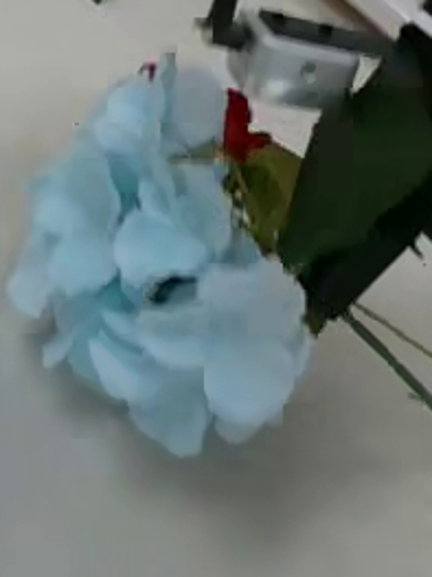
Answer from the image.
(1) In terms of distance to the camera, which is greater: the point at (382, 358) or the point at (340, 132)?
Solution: the point at (382, 358)
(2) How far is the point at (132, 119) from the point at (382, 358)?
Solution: 225 mm
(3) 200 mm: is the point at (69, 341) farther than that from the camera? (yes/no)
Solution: yes
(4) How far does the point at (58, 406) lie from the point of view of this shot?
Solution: 368 mm
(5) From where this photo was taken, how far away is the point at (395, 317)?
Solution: 520 mm
